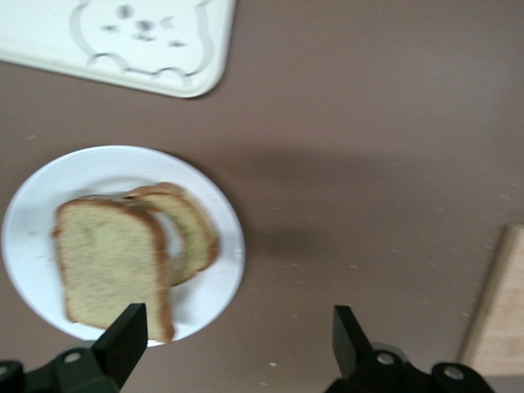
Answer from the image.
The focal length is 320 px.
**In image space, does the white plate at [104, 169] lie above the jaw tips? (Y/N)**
Y.

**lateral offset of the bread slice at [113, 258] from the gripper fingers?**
12.3 centimeters left.

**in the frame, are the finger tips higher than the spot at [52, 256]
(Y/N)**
N.

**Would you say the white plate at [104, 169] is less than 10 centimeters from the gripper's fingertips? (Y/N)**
N

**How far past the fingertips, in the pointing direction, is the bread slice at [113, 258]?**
Around 12.0 centimeters to go.

